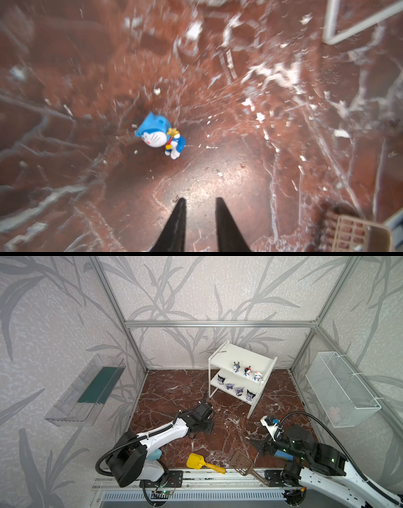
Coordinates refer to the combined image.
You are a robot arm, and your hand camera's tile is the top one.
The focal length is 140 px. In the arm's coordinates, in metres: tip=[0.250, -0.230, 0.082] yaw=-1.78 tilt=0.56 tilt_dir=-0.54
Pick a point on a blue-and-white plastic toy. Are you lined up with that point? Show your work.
Blue-and-white plastic toy: pixel (160, 135)
Spot straight below the gripper: (187, 177)
Error right in the picture ≈ -0.029 m
Error up in the picture ≈ 0.045 m
Picture right, in the arm's axes = (cos(yaw), sin(yaw)) = (cos(-1.78), sin(-1.78)) = (-0.208, -0.978)
Picture up, in the arm's axes = (-sin(yaw), cos(yaw)) = (0.978, -0.208)
Move = error right · picture right + error up · picture up = -0.029 · (-0.208, -0.978) + 0.045 · (0.978, -0.208) = (0.050, 0.019) m
Goal = tip + move = (0.250, -0.230) + (0.050, 0.019) = (0.300, -0.211) m
Distance to move = √(0.050² + 0.019²) = 0.053 m
Lined up (within 0.02 m)? 0.053 ≥ 0.02, so no
